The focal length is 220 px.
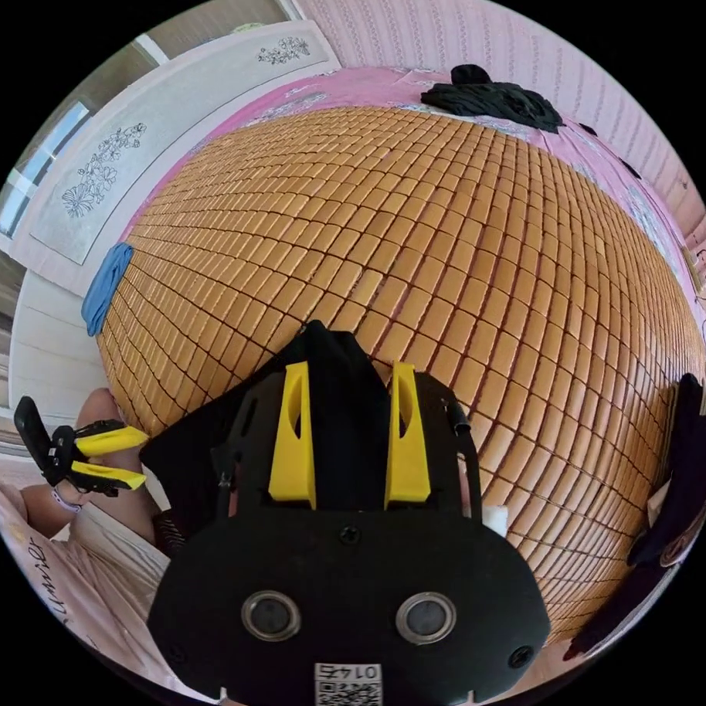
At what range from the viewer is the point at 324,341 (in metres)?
0.173

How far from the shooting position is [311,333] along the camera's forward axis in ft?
0.584

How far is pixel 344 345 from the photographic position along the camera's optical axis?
171mm

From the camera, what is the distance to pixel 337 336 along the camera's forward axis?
0.576 ft

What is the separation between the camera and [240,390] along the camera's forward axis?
0.181 m

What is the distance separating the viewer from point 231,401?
0.177 m

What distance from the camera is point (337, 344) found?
17.2cm

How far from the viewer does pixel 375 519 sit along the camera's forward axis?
4.5cm

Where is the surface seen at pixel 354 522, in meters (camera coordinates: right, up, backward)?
(0.001, -0.042, -0.044)

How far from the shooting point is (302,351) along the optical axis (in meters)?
0.176
